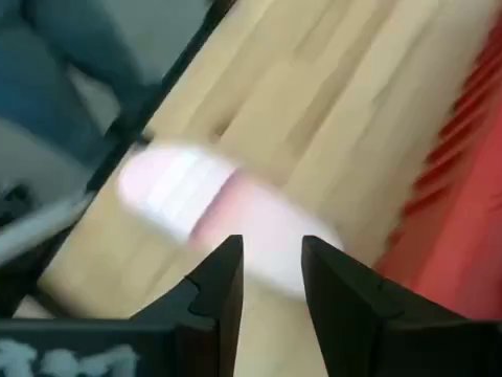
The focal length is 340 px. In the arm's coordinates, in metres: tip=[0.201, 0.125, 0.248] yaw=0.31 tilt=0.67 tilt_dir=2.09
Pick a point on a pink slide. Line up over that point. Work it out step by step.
Pink slide: at (206, 209)
Going straight down, the gripper lands at: (287, 278)
Offset right in the image ≈ -0.073 m
Offset up in the image ≈ 0.062 m
Image right, in the arm's axes = (cos(yaw), sin(yaw)) = (cos(0.31), sin(0.31)) = (0.952, 0.305)
Image up, in the arm's axes = (-sin(yaw), cos(yaw)) = (-0.305, 0.952)
Move = offset right × image right + offset up × image up = -0.073 × (0.952, 0.305) + 0.062 × (-0.305, 0.952) = (-0.088, 0.037) m
Target = tip + move = (0.201, 0.125) + (-0.088, 0.037) = (0.113, 0.162) m
Distance to move = √((-0.088)² + 0.037²) = 0.095 m
Lined up to begin with (within 0.02 m)? 0.095 ≥ 0.02, so no
